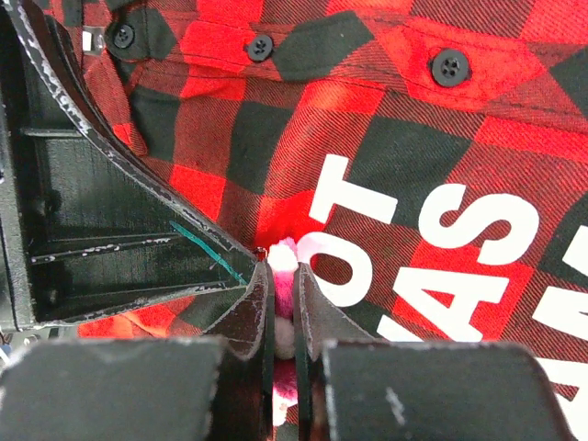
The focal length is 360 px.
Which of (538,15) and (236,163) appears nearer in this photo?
(538,15)

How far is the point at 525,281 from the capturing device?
0.411 feet

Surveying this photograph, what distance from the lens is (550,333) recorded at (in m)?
0.12

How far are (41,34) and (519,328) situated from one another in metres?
0.18

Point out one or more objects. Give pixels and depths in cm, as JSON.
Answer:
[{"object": "white lettering", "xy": [432, 238], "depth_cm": 13.7}, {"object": "brooch", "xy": [287, 257], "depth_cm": 13.8}]

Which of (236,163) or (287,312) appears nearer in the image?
(287,312)

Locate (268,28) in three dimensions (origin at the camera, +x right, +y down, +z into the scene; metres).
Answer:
(-0.011, -0.087, 0.160)

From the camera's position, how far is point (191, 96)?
0.18 m

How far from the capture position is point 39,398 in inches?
1.21

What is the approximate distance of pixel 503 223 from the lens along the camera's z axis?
125 mm

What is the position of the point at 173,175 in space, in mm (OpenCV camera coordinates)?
(-66, -26, 198)

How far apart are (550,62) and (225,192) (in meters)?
0.14

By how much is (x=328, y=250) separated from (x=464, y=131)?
72 millimetres

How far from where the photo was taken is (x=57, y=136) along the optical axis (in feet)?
0.37

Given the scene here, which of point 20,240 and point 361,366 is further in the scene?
point 20,240

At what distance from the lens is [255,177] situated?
0.544 ft

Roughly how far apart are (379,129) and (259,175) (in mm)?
57

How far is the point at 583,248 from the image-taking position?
115 mm
